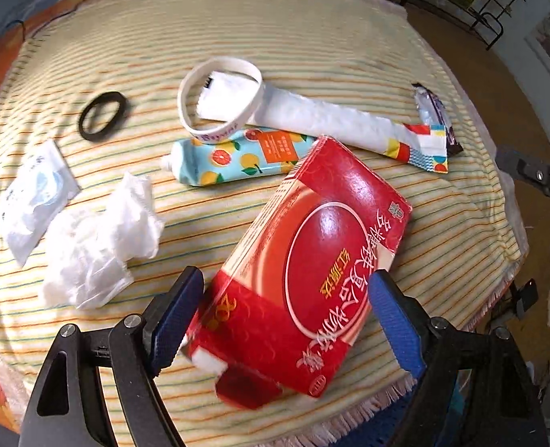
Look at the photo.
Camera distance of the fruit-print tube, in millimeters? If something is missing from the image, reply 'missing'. 141
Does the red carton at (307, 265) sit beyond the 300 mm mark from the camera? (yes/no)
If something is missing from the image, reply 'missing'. No
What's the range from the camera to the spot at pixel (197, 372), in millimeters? 117
